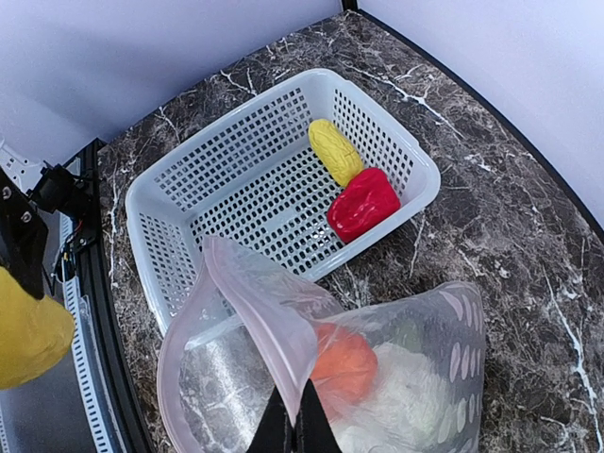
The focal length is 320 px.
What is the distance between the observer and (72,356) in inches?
17.74

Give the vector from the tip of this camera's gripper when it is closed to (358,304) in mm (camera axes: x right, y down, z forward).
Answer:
(79, 43, 290)

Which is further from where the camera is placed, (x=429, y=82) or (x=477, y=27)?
(x=429, y=82)

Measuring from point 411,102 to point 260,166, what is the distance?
0.273 metres

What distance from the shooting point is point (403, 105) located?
49.1 centimetres

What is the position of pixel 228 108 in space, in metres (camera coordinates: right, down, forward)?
(-0.125, -0.231, 0.592)

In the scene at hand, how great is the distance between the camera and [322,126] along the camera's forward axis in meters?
0.447

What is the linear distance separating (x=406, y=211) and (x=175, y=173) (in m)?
0.317

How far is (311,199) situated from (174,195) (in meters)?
0.204

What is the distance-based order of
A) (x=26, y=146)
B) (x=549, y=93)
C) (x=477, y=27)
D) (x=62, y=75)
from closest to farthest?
1. (x=549, y=93)
2. (x=477, y=27)
3. (x=62, y=75)
4. (x=26, y=146)

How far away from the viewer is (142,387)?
40.2cm

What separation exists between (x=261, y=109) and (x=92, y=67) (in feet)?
1.466

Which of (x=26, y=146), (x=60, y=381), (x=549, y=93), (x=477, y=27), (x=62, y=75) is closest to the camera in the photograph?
(x=549, y=93)

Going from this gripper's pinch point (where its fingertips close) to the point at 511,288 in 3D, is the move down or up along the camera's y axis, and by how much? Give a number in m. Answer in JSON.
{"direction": "down", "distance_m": 0.025}

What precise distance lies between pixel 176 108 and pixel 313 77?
0.358 meters

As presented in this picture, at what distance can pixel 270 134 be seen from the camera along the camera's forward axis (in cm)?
47.0

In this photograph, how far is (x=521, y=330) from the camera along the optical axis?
313mm

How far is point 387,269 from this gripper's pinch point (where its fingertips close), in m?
0.321

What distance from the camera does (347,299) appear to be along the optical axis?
0.389 metres

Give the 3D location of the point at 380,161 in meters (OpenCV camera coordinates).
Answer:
(0.112, -0.084, 0.400)

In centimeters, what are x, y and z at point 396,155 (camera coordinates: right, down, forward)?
(12.2, -8.4, 36.2)

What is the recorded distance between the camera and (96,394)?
41.0 cm

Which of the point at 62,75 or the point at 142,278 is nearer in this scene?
the point at 142,278

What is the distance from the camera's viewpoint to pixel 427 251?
38.7 centimetres

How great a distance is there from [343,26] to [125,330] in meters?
0.740

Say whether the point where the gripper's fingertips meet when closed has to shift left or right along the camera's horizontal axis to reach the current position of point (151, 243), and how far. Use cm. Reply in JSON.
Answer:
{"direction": "left", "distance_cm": 18.4}
